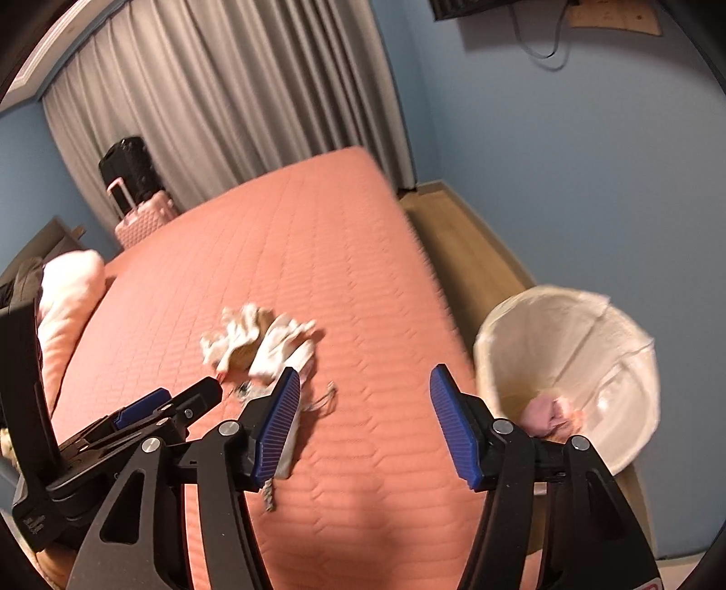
So how far is the surface at (502, 343) from the surface at (264, 409)? Answer in centimeters.
approx 32.1 centimetres

From where the camera sits, does the surface at (264, 409) lie nearer than the surface at (541, 328)?
Yes.

From this vantage point, how far off is the surface at (251, 178)? Answer in centimeters.
It's roughly 147.2 centimetres from the lens.

Give me the range from the camera to the surface at (455, 77). Answer in centimeters.
About 86.2 centimetres.

I need to know if the surface at (502, 343) is closer than 16 centimetres to the camera.
No.

